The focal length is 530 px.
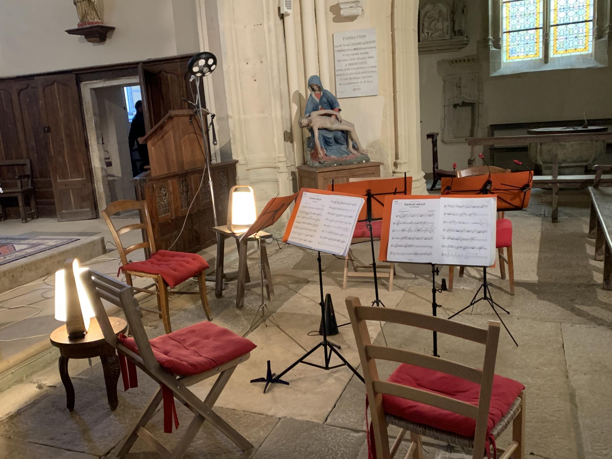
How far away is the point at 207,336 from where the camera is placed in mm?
2393

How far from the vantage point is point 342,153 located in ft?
18.8

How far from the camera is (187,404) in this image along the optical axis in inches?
84.0

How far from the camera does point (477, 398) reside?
68.6 inches

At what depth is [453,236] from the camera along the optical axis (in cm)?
245

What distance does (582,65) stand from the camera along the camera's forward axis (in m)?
9.79

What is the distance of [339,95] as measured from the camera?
248 inches

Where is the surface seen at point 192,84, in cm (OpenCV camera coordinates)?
(-139, -178, 651)

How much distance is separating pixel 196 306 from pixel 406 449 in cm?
235

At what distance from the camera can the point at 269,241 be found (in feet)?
20.0

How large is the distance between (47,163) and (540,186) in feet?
23.1

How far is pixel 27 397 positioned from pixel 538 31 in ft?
35.0

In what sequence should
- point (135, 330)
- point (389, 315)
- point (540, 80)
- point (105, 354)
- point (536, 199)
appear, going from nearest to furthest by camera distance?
1. point (389, 315)
2. point (135, 330)
3. point (105, 354)
4. point (536, 199)
5. point (540, 80)

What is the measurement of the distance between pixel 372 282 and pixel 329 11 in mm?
3446

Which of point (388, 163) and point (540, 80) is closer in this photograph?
point (388, 163)

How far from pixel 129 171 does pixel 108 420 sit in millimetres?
6672

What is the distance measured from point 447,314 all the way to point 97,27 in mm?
5999

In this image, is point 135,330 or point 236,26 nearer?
point 135,330

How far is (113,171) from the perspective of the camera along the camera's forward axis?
8547 millimetres

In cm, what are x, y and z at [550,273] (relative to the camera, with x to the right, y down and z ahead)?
(201, 36, 438)

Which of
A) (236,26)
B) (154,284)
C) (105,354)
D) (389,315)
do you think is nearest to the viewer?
(389,315)

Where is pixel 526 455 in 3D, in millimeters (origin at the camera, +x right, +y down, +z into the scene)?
(903, 926, 2180)

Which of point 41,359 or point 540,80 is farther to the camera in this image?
point 540,80
